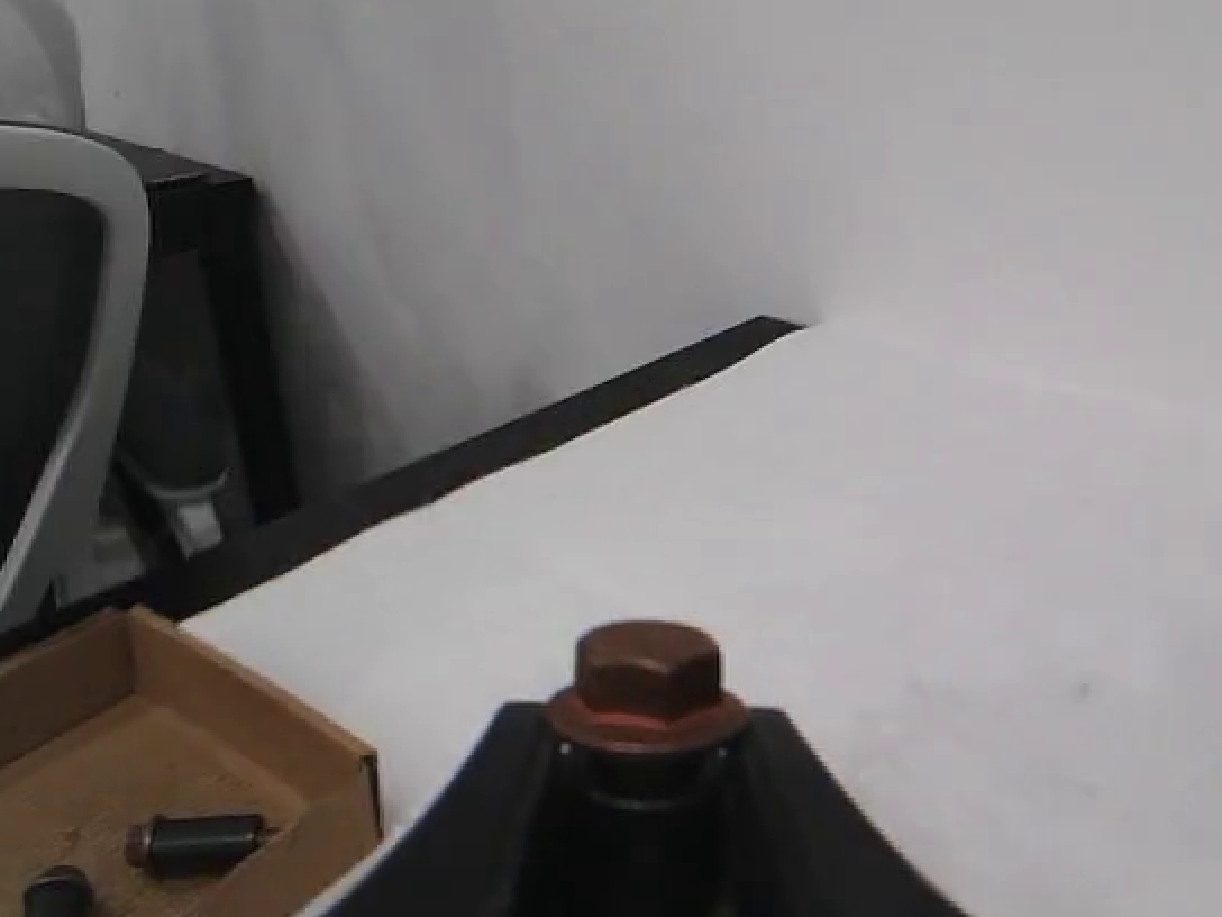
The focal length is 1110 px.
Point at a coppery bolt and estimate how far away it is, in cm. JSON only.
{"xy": [636, 668], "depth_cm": 10.7}
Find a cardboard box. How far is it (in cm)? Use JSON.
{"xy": [117, 724], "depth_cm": 45.9}
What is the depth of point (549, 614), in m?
0.525
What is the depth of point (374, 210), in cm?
118.9
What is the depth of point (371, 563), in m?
0.568
